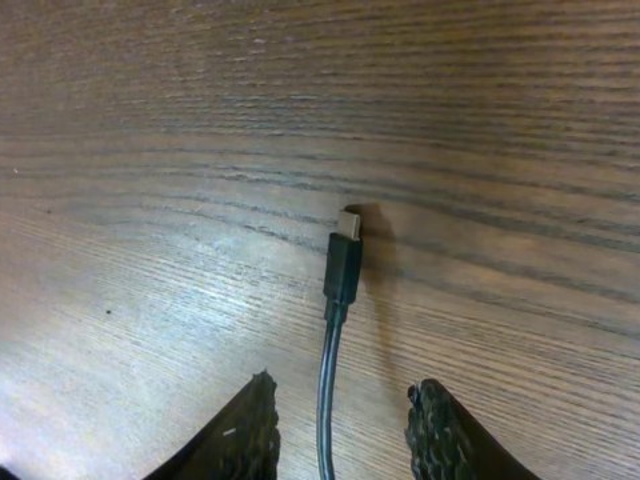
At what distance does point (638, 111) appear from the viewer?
79 mm

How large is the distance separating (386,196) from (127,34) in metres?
0.10

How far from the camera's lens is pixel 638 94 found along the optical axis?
0.08 metres

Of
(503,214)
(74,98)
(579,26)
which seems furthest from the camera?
(74,98)

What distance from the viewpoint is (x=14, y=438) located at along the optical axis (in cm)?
39.7

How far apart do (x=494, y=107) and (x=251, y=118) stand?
7.0 cm

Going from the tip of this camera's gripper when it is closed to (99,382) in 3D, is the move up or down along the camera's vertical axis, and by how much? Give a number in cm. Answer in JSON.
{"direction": "down", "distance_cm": 4.7}

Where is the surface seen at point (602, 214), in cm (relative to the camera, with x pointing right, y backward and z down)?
(6.0, -8.8, -0.6)

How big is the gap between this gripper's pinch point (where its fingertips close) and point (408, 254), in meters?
0.04

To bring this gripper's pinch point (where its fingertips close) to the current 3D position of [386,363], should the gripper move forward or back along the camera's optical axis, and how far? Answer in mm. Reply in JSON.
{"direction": "forward", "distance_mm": 41}

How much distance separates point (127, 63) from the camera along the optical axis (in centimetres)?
15.1

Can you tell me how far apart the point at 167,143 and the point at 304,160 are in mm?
58

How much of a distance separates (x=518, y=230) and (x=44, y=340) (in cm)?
28.8

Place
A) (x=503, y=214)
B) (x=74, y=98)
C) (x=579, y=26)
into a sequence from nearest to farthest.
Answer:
(x=579, y=26), (x=503, y=214), (x=74, y=98)

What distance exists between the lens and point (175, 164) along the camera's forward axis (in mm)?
156

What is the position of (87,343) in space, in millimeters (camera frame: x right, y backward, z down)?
(-128, -247, 57)

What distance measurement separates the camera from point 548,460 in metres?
0.12

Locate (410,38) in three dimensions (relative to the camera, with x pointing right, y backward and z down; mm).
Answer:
(21, -97, -46)

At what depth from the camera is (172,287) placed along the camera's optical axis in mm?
183

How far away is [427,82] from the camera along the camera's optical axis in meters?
0.10

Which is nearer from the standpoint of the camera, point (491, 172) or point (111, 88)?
point (491, 172)

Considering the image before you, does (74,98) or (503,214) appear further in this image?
(74,98)

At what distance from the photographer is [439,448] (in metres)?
0.07

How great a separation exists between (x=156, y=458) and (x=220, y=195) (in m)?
0.18

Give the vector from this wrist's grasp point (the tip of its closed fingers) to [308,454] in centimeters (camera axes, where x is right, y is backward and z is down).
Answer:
(-1.1, -7.9, 5.1)

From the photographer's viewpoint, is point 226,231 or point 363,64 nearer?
point 363,64
